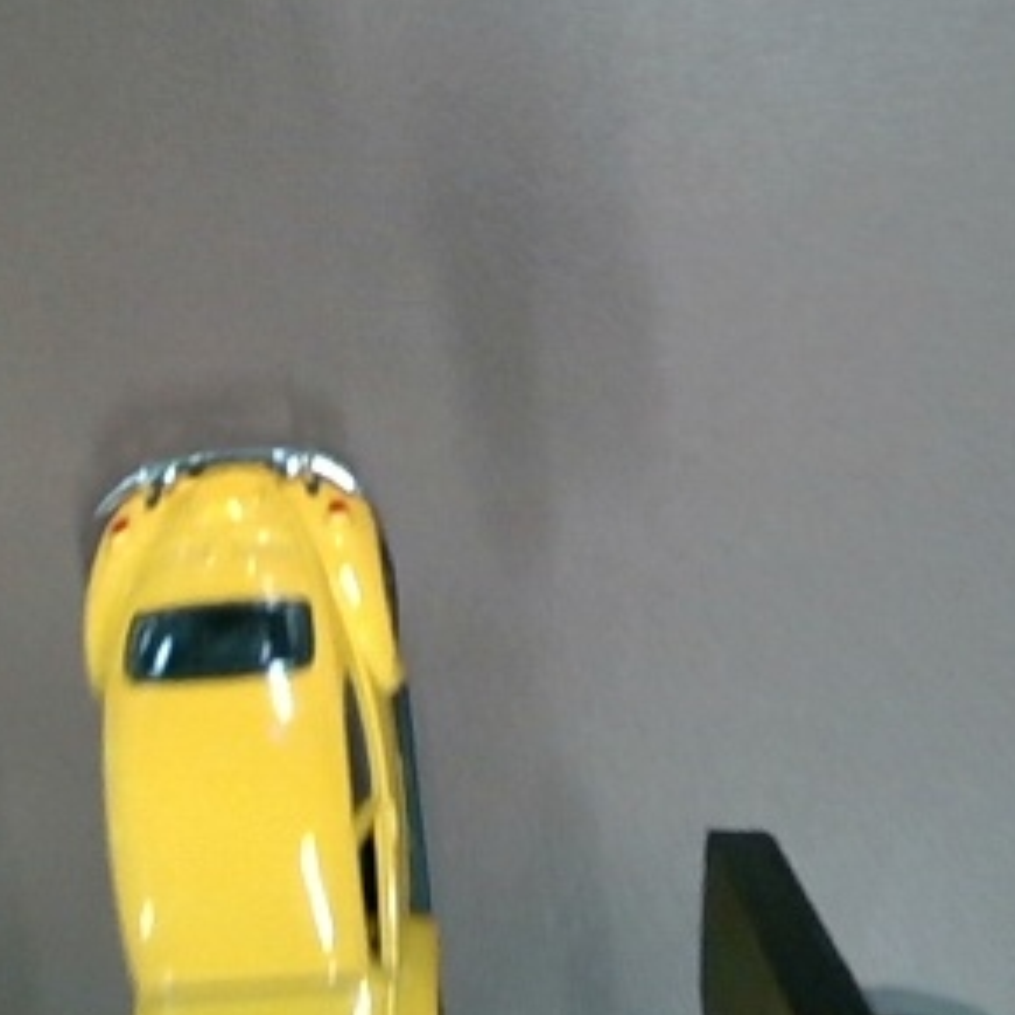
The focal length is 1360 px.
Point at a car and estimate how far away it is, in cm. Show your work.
Position in the image: (239, 617)
Opposite edges: (107, 823), (417, 786)
Apparent span = sqrt((417 - 107)^2 + (823 - 786)^2) = 312 px
Actual span ≈ 4.4 cm
Distance = focal length * actual span / apparent span = 1360 * 4.4 / 312 = 19.2 cm
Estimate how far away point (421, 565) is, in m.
0.215
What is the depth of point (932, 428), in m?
0.209
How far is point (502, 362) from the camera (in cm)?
21.2
